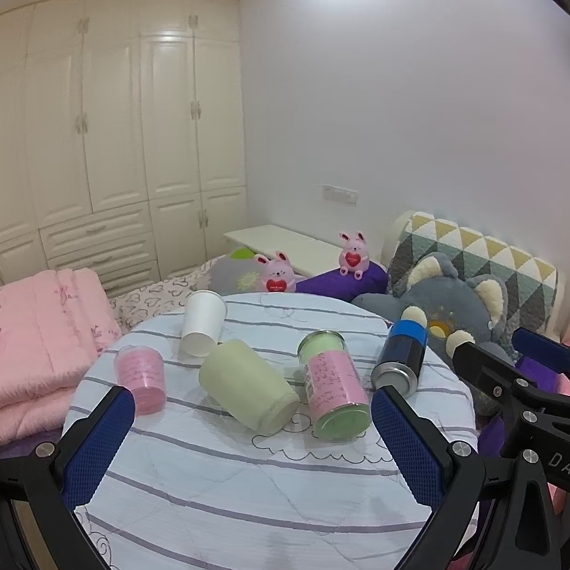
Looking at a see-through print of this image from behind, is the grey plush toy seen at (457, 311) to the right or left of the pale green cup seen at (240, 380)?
left

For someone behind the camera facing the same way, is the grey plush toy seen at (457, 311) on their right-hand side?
yes

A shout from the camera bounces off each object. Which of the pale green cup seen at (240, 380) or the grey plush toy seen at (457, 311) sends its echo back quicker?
the pale green cup

